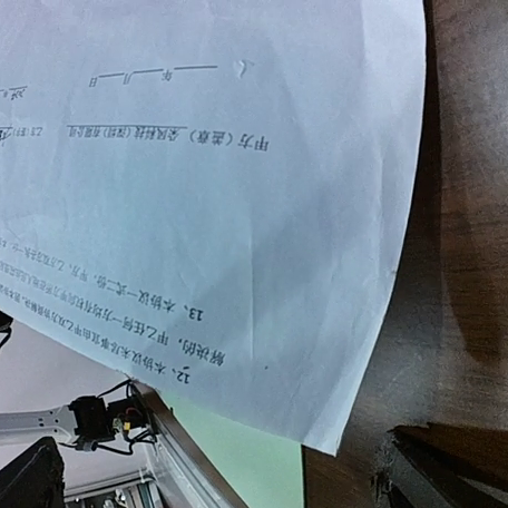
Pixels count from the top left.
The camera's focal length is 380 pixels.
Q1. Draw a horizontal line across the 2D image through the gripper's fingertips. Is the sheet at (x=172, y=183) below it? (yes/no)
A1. No.

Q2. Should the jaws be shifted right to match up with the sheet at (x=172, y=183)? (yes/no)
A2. No.

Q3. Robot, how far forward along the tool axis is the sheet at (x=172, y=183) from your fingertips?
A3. Roughly 28 mm.

